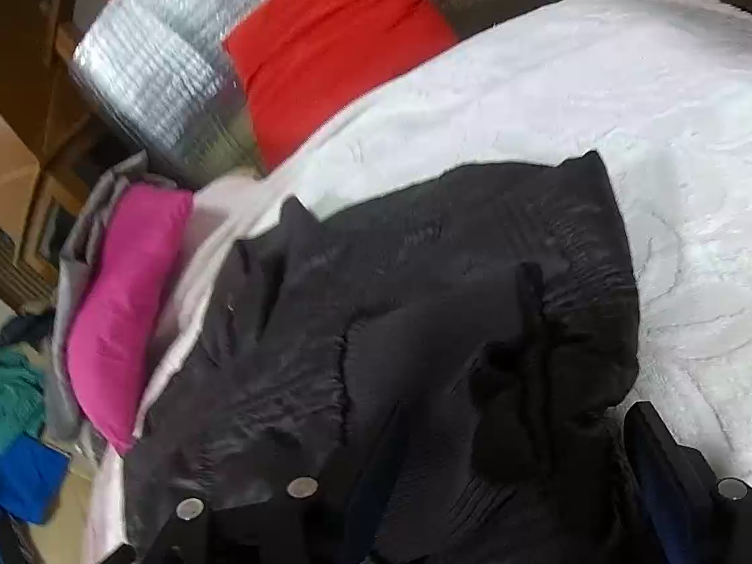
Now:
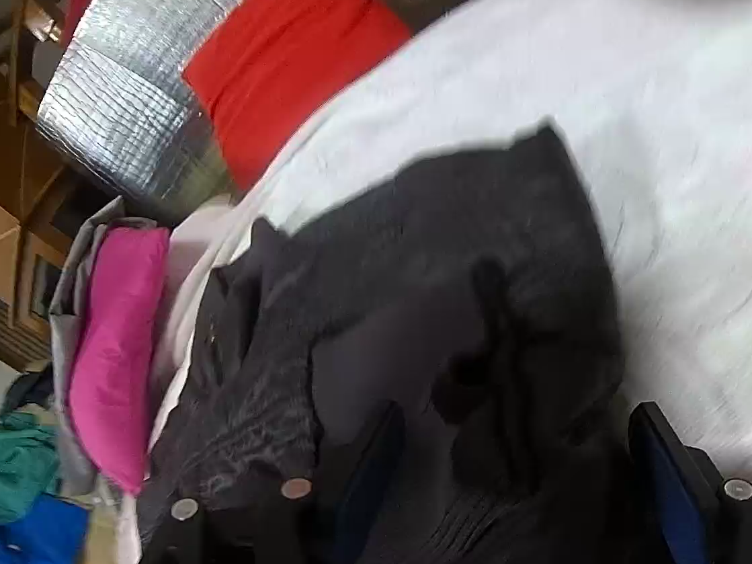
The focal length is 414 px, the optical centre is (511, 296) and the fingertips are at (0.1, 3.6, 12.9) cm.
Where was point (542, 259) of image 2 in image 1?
[578, 274]
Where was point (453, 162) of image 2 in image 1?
[500, 172]
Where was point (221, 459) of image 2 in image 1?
[233, 424]
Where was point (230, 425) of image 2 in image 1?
[248, 392]
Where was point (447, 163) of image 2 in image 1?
[495, 173]
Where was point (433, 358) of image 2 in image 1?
[467, 348]
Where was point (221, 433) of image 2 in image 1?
[236, 399]
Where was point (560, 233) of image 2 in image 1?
[597, 253]
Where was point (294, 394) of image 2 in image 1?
[324, 367]
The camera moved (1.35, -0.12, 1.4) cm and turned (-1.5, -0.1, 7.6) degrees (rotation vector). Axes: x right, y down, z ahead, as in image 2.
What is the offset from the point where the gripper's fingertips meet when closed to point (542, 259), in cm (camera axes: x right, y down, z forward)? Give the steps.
In image 1: (578, 274)
Lens distortion: small
Without the rotation = (578, 274) rotated by (1.5, 0.1, -7.6) degrees = (575, 254)
Disparity in x = 575 - 542 = 33 px
Pixels from centre = 575 - 511 = 64 px
Depth = (focal length * move right - pixels from centre * move ahead) / disparity = (414 * 1.35 - 64 * 1.4) / 33 = (558.9 - 89.6) / 33 = 469.3 / 33 = 14.2 cm
Right of the camera = (x - centre x) * depth / focal length = (542 - 511) * 14.2 / 414 = 1.1 cm
Down from the camera = (y - centre y) * depth / focal length = (259 - 296) * 14.2 / 414 = -1.3 cm
From the fingertips = (right, down, depth) - fingertips = (1.1, -1.3, 14.2) - (0.1, 3.6, 12.9) = (1.0, -4.9, 1.3) cm
Is that point where the fingertips would close? no
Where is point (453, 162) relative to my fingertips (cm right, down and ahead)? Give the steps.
In image 1: (500, 172)
Lens distortion: small
Without the rotation = (500, 172) rotated by (1.5, 0.1, -7.6) degrees = (483, 163)
Disparity in x = 483 - 453 = 30 px
Pixels from centre = 483 - 511 = -28 px
Depth = (focal length * move right - pixels from centre * move ahead) / disparity = (414 * 1.35 - (-28) * 1.4) / 30 = (558.9 - (-39.2)) / 30 = 598.1 / 30 = 19.9 cm
Right of the camera ~ -2.9 cm
Down from the camera ~ -6.7 cm
From the fingertips = (right, down, depth) - fingertips = (-2.9, -6.7, 19.9) - (0.1, 3.6, 12.9) = (-3.0, -10.3, 7.0) cm
Is that point where the fingertips would close? no
